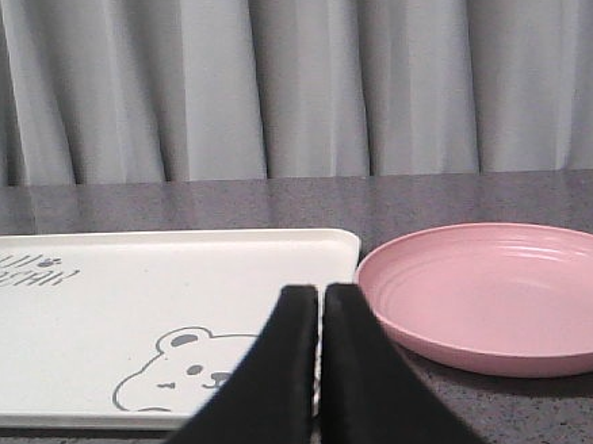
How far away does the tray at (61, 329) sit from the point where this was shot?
46.7 centimeters.
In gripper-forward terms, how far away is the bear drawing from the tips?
23.8 centimeters.
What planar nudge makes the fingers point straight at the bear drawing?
Left 7.4 centimeters, then down 18.8 centimeters.
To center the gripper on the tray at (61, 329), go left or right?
Left.
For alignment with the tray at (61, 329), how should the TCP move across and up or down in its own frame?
Left 17.6 centimeters, then down 20.3 centimeters.
